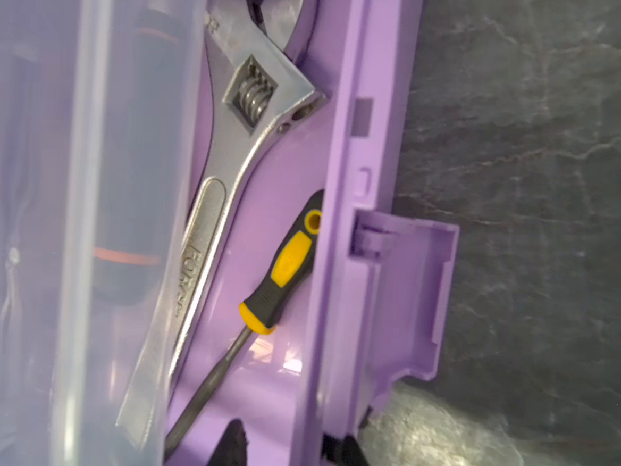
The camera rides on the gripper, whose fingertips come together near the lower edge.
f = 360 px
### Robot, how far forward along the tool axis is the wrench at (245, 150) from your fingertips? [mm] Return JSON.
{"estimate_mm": 74}

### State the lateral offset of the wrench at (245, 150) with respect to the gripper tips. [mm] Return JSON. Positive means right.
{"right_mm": -15}

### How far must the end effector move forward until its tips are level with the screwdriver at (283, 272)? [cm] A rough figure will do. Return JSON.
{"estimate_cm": 5}

